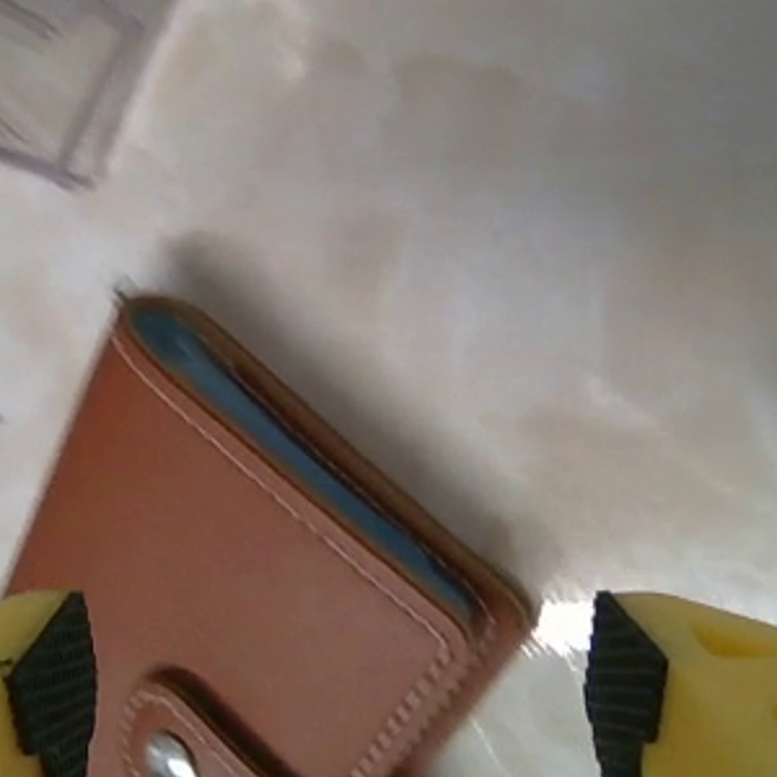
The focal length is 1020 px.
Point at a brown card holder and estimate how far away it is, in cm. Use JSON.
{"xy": [299, 633], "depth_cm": 14.5}
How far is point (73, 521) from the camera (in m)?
0.166
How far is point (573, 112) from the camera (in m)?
0.126
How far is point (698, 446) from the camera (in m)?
0.123
